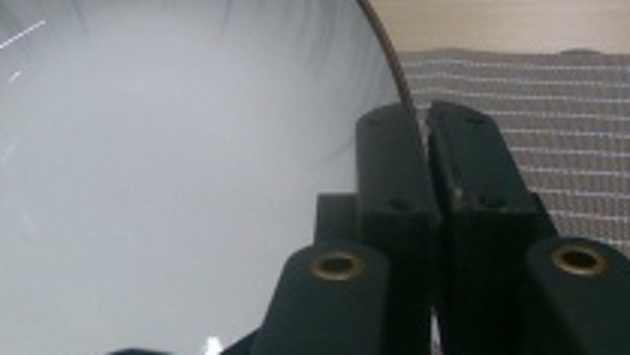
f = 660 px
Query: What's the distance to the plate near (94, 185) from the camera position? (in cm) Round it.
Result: Approximately 18 centimetres.
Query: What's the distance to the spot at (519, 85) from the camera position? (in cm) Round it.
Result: Approximately 36 centimetres.
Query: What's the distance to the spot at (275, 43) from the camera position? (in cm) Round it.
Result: Approximately 16 centimetres.
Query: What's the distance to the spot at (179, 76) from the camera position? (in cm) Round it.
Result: Approximately 17 centimetres.
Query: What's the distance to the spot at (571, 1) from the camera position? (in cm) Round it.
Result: Approximately 39 centimetres.
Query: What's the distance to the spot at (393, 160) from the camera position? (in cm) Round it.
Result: Approximately 9 centimetres.
